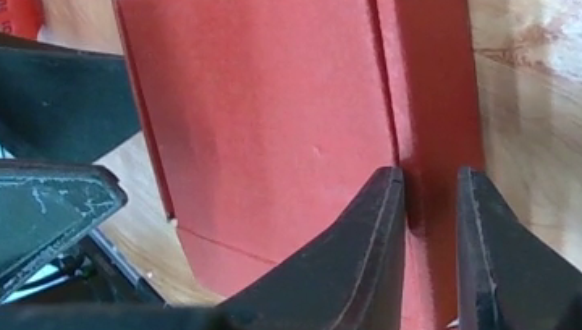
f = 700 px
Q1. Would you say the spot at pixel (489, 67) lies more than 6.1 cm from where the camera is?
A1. yes

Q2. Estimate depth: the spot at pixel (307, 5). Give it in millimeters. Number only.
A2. 152

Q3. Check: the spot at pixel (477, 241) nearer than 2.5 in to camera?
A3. no

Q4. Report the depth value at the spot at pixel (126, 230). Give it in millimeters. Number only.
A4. 451

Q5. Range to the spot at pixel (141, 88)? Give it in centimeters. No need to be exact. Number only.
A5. 24

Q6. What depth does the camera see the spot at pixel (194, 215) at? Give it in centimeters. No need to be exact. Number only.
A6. 24

